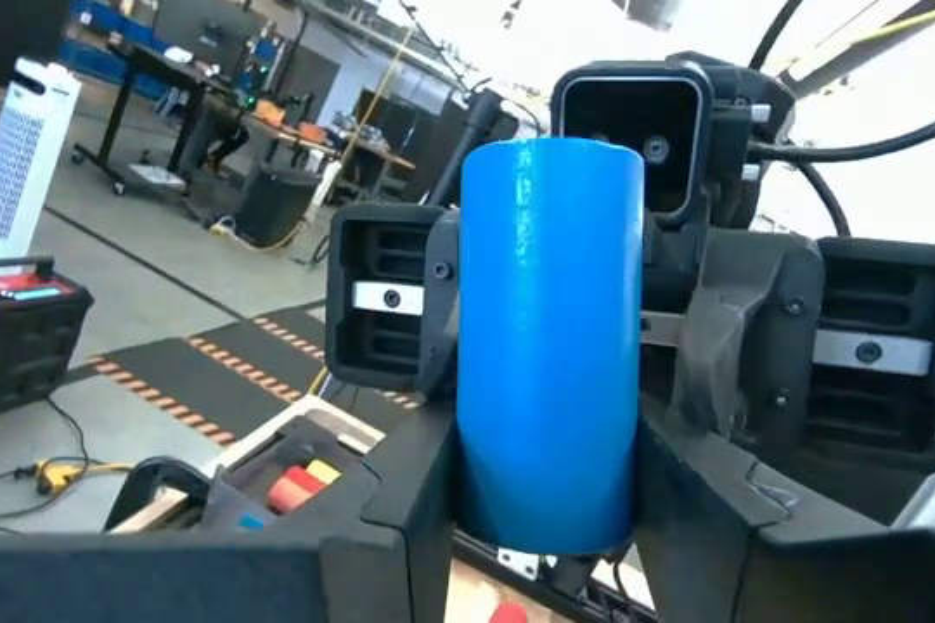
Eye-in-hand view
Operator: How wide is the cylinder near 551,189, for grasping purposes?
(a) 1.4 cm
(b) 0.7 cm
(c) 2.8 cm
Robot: c
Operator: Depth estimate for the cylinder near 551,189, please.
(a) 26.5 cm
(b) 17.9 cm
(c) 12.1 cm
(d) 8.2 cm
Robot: d
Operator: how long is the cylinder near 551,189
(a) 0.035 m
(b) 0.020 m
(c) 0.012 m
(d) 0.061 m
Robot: d
